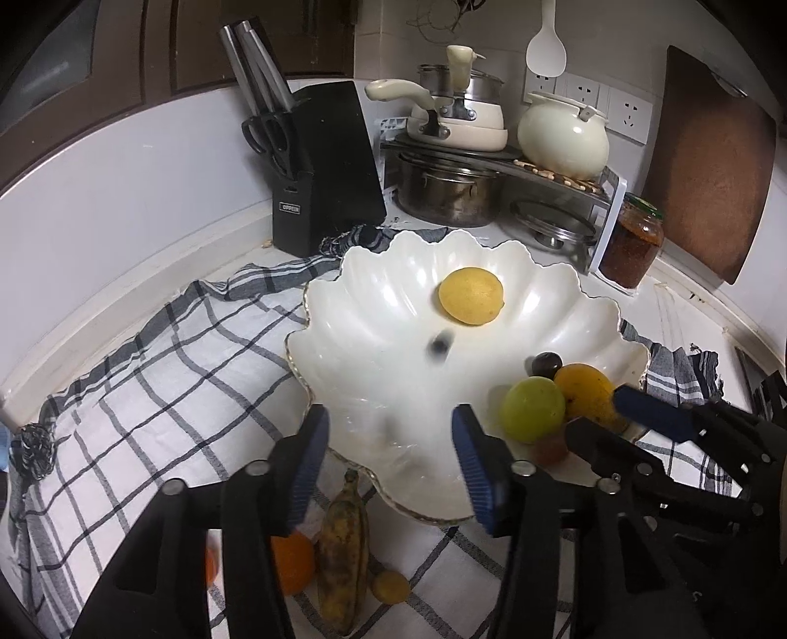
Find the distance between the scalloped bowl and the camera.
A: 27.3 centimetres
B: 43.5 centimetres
A

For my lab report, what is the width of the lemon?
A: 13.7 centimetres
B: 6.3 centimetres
B

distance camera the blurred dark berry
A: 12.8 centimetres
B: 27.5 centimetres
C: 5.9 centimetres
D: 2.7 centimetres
B

